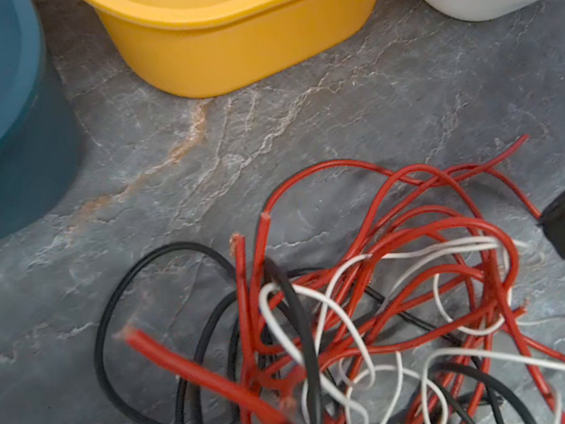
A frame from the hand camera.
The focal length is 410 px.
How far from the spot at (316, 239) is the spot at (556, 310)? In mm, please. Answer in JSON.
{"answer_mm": 123}
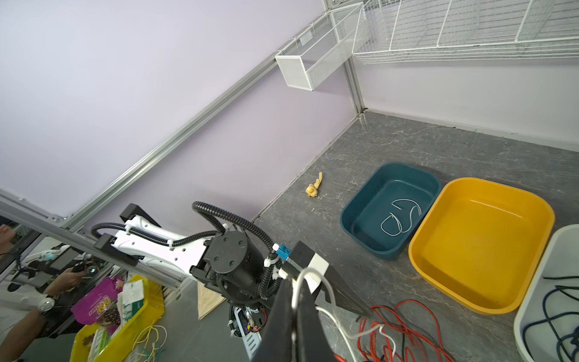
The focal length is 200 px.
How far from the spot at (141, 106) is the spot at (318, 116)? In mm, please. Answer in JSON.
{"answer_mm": 606}
